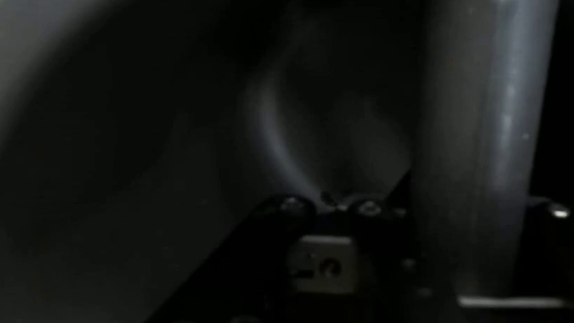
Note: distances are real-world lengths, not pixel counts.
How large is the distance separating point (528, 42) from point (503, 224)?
39 mm

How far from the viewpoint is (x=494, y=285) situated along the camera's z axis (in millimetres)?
106

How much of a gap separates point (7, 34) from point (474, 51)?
9.0 cm

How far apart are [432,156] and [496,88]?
0.066ft

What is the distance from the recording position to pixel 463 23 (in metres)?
0.102

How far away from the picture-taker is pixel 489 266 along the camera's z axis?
106mm

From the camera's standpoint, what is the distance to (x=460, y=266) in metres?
0.100

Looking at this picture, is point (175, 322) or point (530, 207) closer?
point (175, 322)

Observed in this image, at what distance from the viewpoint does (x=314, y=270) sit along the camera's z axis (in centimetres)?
10.5

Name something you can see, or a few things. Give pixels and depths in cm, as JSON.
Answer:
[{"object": "bar", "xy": [490, 100], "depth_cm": 10.3}]

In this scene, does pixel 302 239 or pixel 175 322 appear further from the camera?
pixel 302 239

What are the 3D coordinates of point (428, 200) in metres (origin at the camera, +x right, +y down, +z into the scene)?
(0.032, 0.009, 0.113)

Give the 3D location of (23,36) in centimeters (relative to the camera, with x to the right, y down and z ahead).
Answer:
(-4.8, -2.3, 10.0)

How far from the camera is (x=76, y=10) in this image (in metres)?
0.099

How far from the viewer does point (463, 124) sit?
0.345 ft

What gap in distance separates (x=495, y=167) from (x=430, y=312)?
0.038m

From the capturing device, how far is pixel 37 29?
0.327ft
